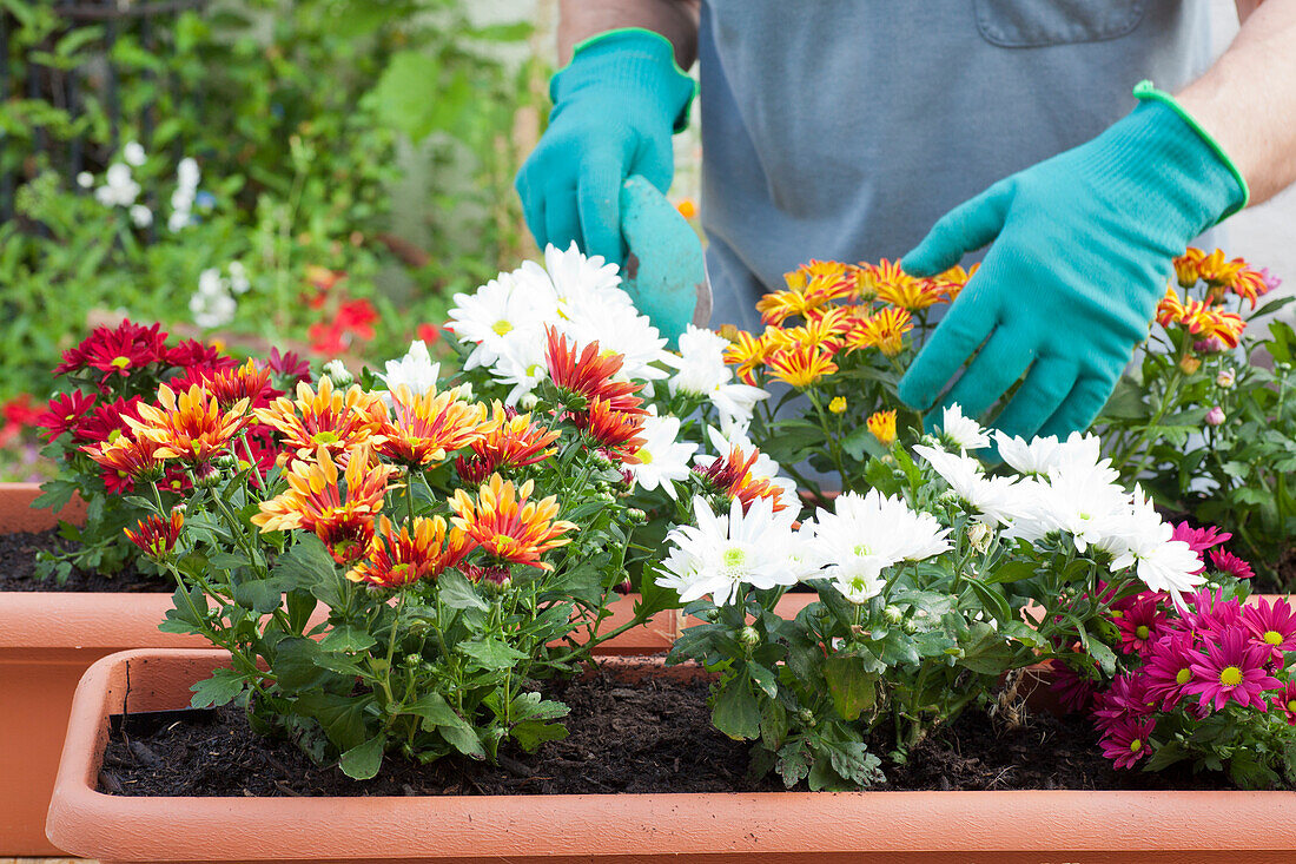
- Distance of the hand trowel from the lens in centimetres? Leave out the unit.
= 91
- In this picture, how far from the camera is point (1240, 74) in centimetres? Leave out the unit.
= 86
- Length of the straight line joining the teal gardening glove at pixel (1068, 269) and the white chrysanthemum flower at pixel (871, 541) in centimetres? Leave out the unit.
= 26
- From this vantage point, how far off is point (429, 692) in centimetres? Leave out the unit.
= 65
